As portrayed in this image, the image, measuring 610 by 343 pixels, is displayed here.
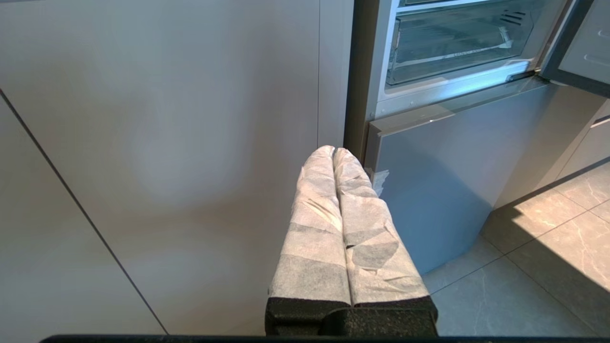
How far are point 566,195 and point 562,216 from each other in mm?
169

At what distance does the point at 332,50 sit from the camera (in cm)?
57.0

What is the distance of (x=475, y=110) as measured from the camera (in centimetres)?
73.9

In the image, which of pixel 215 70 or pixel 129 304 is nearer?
pixel 215 70

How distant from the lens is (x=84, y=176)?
50.6cm

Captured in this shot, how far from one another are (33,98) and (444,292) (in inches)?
51.81

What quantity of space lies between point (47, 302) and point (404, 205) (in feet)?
2.744

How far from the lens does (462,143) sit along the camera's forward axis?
79.2 cm

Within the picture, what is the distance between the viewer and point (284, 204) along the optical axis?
0.761m

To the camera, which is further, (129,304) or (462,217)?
(462,217)

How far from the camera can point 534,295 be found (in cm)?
119.2

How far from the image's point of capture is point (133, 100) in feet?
1.547

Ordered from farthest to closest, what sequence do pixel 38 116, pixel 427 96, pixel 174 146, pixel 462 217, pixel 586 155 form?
pixel 586 155 > pixel 462 217 > pixel 427 96 > pixel 174 146 > pixel 38 116

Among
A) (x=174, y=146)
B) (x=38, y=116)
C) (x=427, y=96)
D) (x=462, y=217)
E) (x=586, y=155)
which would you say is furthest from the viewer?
(x=586, y=155)

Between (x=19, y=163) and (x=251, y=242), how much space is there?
48.0 cm

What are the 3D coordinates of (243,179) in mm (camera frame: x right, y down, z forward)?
(-129, 18, 662)

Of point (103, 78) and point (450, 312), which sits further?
point (450, 312)

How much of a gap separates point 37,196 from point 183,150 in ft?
0.756

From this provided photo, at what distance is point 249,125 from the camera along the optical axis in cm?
58.8

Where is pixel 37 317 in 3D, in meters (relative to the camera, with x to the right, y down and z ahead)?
(-0.548, 0.303, 0.639)

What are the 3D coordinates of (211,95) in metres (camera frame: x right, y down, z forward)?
(-0.155, -0.126, 0.520)

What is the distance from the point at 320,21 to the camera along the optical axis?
0.526 m

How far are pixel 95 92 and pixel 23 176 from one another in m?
0.173
